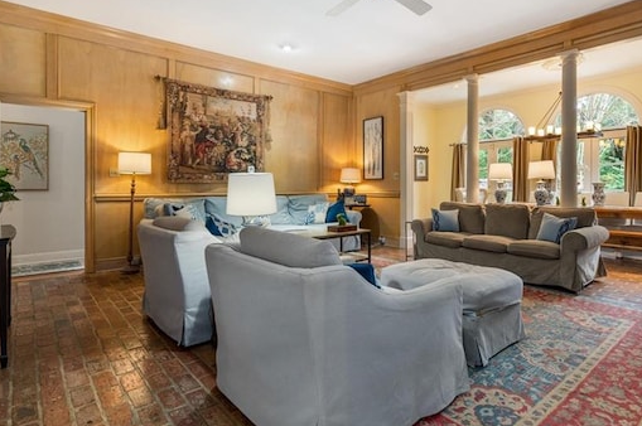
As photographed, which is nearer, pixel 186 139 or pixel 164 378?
pixel 164 378

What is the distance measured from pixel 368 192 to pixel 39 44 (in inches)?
205

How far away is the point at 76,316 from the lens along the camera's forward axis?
3.38 meters

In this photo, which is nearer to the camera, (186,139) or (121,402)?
(121,402)

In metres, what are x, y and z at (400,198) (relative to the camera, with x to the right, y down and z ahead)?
(1.44, -0.27, 6.57)

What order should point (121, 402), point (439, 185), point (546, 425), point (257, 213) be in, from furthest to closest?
point (439, 185) → point (257, 213) → point (121, 402) → point (546, 425)

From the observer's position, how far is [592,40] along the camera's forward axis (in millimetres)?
4011

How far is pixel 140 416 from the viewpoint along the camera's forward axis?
1.96 m

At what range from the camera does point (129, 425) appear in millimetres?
1896

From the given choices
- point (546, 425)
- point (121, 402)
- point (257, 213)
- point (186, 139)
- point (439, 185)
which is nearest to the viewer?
point (546, 425)

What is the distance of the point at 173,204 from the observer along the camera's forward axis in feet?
15.9

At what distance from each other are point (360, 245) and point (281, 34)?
3.47m

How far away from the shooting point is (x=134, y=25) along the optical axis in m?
4.72

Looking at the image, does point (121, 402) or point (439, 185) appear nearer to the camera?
point (121, 402)

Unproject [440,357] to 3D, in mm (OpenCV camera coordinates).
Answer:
(592, 701, 1822)

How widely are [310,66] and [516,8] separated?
129 inches

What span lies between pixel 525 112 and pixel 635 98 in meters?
1.78

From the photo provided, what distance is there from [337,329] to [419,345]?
51cm

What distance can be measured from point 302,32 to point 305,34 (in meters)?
0.09

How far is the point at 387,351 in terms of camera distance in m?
1.59

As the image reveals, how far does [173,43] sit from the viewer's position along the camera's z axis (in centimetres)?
527

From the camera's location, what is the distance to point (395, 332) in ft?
5.26

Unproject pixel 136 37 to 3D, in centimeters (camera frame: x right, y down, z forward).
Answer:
(-241, -234, 502)
